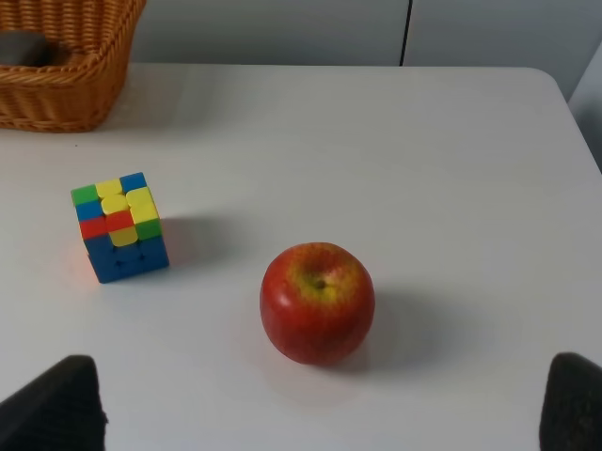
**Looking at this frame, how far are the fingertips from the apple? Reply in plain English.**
23.1 centimeters in a straight line.

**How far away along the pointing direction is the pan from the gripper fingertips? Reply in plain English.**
I'd need a view that shows the pan, and this one doesn't.

